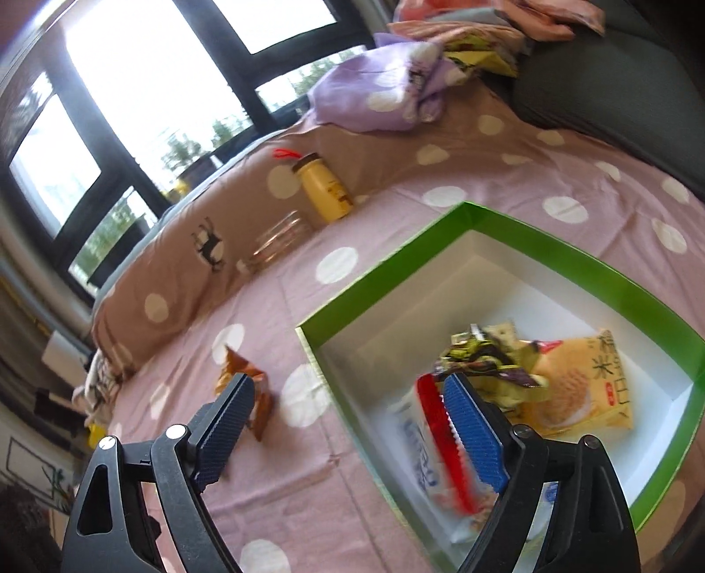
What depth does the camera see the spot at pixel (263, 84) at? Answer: 84.8 cm.
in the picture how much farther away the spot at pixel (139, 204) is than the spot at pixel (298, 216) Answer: 40.1 cm.
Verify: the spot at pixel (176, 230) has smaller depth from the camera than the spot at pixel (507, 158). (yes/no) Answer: No.
